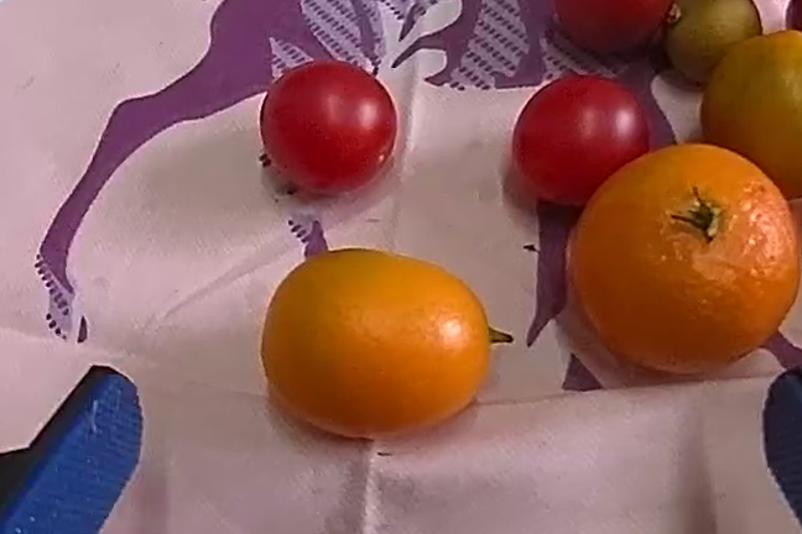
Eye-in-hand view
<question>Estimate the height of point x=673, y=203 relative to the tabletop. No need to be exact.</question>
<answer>0.04 metres.</answer>
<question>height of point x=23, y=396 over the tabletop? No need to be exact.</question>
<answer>0.00 metres.</answer>
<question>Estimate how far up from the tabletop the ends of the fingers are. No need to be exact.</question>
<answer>0.02 metres.</answer>
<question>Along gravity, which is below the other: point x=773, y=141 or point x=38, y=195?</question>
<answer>Point x=38, y=195.</answer>
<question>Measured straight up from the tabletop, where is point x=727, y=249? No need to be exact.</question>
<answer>0.03 metres.</answer>
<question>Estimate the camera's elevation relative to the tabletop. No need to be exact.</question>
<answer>0.15 metres.</answer>
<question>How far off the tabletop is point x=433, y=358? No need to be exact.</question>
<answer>0.03 metres.</answer>
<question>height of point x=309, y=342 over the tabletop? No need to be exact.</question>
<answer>0.03 metres.</answer>
